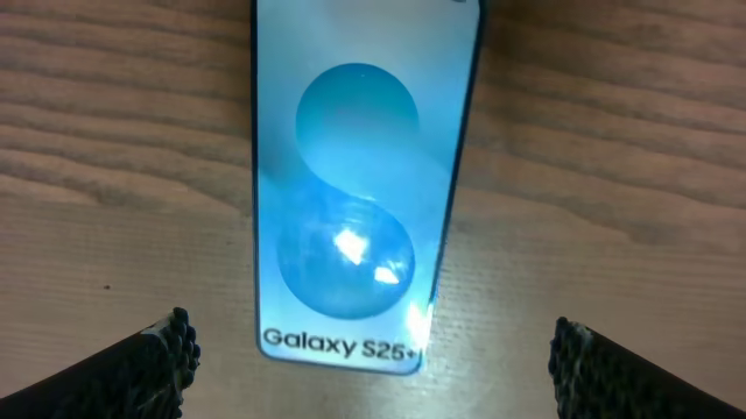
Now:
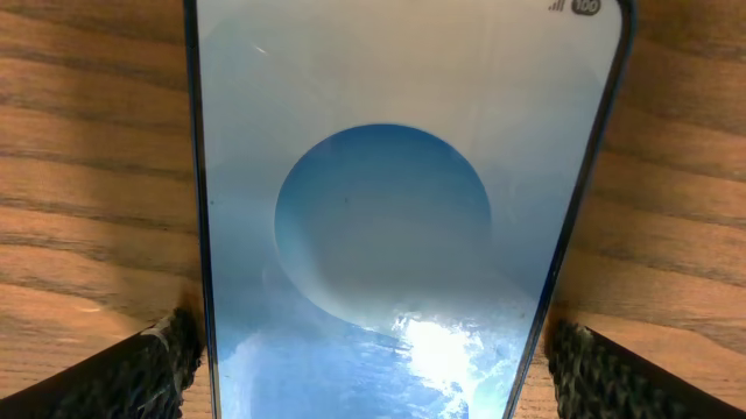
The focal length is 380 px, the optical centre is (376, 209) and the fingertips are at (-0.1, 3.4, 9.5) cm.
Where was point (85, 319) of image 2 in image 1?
[176, 196]
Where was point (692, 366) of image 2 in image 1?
[565, 233]
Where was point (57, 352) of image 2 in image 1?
[158, 220]
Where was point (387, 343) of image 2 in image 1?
[361, 205]
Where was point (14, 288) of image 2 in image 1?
[137, 175]
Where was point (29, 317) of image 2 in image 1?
[143, 195]
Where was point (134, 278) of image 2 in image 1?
[210, 167]
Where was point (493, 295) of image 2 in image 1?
[421, 170]
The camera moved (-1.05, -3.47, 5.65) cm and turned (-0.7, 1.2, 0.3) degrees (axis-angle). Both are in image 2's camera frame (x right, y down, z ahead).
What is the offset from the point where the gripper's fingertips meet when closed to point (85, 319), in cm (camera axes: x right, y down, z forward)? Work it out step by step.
Match in image 1: (176, 196)
Lens distortion: small
Corrected for the turn = (176, 196) rotated by (0.7, -1.2, -0.3) degrees = (166, 192)
Parallax in y = 192 - 319 = -127 px
Pixels from centre = 192 - 209 = -17 px
Depth = (focal length · move down - pixels from centre · move ahead) / parallax = (380 · (-3.47) - (-17) · 5.65) / (-127) = (-1318.6 - (-96.05)) / (-127) = -1222.55 / (-127) = 9.6 cm
Right of the camera = (x - centre x) · depth / focal length = (85 - 376) · 9.6 / 380 = -7.4 cm
Down from the camera = (y - centre y) · depth / focal length = (319 - 209) · 9.6 / 380 = 2.8 cm
Offset = (right, down, depth) - fingertips = (-7.4, 2.8, 9.6) - (-0.1, 3.4, 9.5) = (-7.3, -0.6, 0.1) cm
Would the fingertips close on that exact spot? no
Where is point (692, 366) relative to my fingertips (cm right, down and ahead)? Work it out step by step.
Match in image 1: (565, 233)
Lens distortion: small
Corrected for the turn = (565, 233) rotated by (0.7, -1.2, -0.3) degrees = (555, 227)
Parallax in y = 227 - 366 = -139 px
Pixels from centre = 227 - 209 = 18 px
Depth = (focal length · move down - pixels from centre · move ahead) / parallax = (380 · (-3.47) - 18 · 5.65) / (-139) = (-1318.6 - 101.7) / (-139) = -1420.3 / (-139) = 10.2 cm
Right of the camera = (x - centre x) · depth / focal length = (692 - 376) · 10.2 / 380 = 8.5 cm
Down from the camera = (y - centre y) · depth / focal length = (366 - 209) · 10.2 / 380 = 4.2 cm
Offset = (right, down, depth) - fingertips = (8.5, 4.2, 10.2) - (-0.1, 3.4, 9.5) = (8.6, 0.8, 0.7) cm
Would the fingertips close on that exact spot? no
